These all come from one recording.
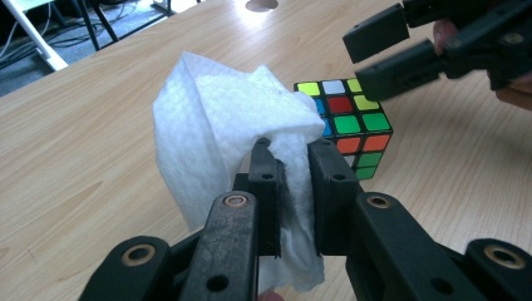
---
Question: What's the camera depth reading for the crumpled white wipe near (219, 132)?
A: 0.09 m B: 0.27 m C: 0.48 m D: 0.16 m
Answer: A

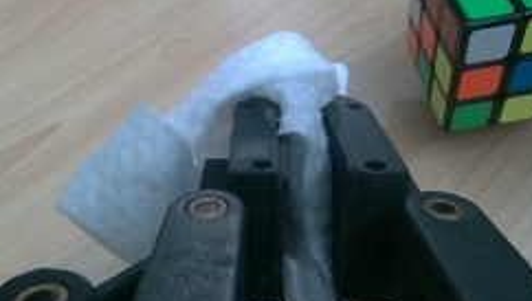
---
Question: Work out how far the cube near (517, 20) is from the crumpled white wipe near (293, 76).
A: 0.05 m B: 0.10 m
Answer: B

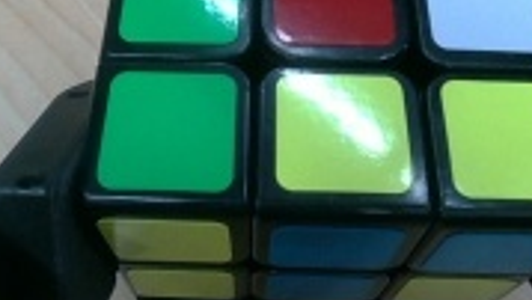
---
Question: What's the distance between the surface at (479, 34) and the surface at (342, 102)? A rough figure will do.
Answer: 0.02 m.

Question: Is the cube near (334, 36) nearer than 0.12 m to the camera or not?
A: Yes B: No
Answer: A

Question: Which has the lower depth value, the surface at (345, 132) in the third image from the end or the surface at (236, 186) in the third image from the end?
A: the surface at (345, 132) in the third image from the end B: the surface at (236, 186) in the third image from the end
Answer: B

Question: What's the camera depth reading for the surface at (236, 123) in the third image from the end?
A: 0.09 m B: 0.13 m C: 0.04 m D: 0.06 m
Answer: A

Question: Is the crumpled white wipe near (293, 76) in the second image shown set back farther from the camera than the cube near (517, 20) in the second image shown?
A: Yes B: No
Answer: B

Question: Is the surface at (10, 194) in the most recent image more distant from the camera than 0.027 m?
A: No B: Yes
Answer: B

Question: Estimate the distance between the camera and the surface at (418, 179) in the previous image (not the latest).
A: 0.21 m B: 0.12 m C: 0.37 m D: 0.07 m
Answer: A

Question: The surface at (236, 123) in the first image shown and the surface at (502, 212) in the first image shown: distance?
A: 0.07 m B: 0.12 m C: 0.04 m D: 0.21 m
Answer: D

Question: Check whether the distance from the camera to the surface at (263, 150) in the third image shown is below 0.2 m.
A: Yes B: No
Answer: A

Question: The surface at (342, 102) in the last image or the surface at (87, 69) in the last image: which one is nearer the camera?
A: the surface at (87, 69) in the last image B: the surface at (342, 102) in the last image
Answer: B

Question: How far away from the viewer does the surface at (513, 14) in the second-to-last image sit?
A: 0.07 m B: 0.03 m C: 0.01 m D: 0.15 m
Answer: D

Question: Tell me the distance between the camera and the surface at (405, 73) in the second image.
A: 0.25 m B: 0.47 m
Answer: A

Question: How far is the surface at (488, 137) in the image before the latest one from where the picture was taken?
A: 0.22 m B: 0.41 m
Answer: A

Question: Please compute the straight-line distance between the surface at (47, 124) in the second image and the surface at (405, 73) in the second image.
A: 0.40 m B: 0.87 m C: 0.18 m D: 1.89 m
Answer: C

